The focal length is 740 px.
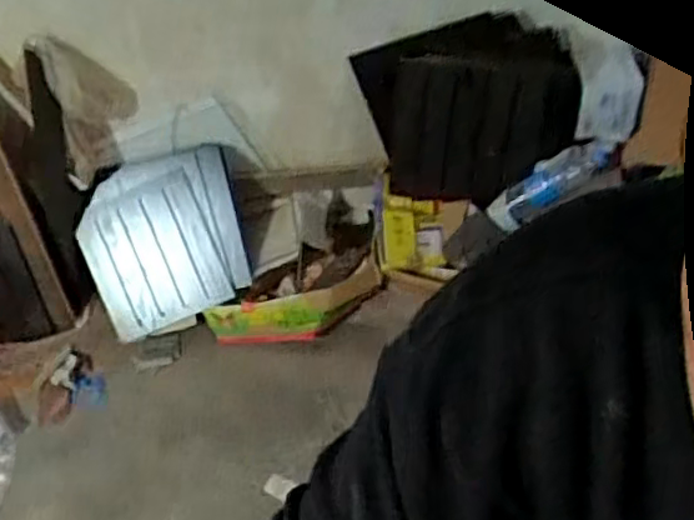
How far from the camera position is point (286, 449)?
1607 mm

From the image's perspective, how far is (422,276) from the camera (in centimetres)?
161.2

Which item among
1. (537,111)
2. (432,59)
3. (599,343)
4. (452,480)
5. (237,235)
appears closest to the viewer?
(599,343)

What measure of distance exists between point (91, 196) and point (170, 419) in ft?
1.828

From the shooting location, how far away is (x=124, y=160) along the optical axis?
5.616ft

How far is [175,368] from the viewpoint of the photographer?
1701mm

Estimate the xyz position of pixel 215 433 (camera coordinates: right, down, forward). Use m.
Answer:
(-0.293, 0.385, 1.643)

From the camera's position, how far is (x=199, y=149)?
1.691 m

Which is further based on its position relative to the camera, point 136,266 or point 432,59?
point 136,266

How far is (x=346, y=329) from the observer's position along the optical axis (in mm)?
1718

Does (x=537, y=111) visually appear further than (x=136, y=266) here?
No

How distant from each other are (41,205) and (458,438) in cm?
168.2

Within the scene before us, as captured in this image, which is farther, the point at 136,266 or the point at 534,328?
the point at 136,266

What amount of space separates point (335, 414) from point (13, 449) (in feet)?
2.372

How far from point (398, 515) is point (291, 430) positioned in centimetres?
138.0

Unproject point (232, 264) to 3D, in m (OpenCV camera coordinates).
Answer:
(-0.260, 0.010, 1.678)

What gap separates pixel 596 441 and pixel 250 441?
4.749 feet

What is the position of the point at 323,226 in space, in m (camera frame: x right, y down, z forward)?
(-0.056, -0.080, 1.782)

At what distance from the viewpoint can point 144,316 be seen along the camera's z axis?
1.713 meters

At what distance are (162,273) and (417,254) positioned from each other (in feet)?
1.906

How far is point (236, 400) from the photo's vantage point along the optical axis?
5.475 ft

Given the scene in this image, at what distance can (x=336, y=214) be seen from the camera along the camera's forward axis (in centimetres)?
178.5

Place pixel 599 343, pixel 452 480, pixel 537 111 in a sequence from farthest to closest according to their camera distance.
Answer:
pixel 537 111 → pixel 452 480 → pixel 599 343
